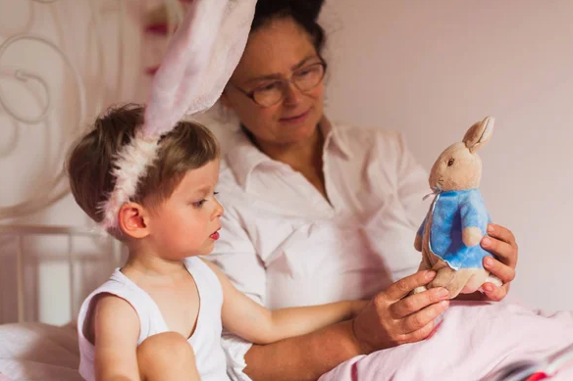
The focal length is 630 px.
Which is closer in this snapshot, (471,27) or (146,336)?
(146,336)

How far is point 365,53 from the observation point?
2067 mm

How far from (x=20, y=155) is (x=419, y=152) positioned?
118 cm

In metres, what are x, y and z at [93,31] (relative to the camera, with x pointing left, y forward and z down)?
(0.55, 1.80, -0.45)

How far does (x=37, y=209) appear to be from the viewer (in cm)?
163

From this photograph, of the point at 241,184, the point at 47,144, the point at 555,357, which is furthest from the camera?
the point at 47,144

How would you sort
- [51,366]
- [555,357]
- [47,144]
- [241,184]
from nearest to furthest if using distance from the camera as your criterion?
[555,357] < [51,366] < [241,184] < [47,144]

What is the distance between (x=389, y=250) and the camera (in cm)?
140

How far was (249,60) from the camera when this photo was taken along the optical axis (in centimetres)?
142

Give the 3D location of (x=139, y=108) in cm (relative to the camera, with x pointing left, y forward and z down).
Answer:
(25, 107, -14)

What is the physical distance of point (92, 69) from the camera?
1.82 meters

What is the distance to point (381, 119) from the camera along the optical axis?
2069mm

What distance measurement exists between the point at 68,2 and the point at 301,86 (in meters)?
0.76

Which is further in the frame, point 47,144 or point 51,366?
point 47,144

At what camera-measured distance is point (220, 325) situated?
3.87 feet

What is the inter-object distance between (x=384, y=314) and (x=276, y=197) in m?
0.45

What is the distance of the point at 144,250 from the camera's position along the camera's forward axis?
1.07 meters

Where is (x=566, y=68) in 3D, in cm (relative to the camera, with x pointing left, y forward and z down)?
(-79, 178, -35)

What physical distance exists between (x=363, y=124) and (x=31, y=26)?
3.43ft

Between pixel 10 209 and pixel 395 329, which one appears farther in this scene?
pixel 10 209

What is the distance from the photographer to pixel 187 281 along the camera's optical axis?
3.72ft

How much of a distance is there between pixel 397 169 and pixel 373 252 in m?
0.28

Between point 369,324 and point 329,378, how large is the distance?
0.39ft
